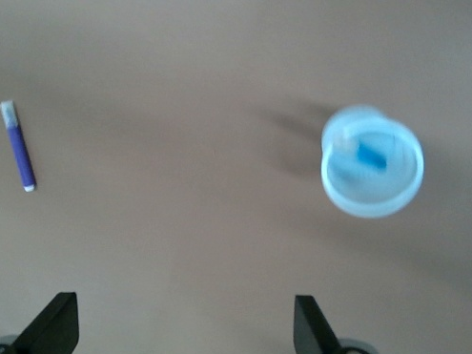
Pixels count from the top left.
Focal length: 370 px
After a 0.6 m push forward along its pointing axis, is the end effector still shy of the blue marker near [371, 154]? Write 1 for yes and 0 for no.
0
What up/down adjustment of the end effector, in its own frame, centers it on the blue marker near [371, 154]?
0.047 m up
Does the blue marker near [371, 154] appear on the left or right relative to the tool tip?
right
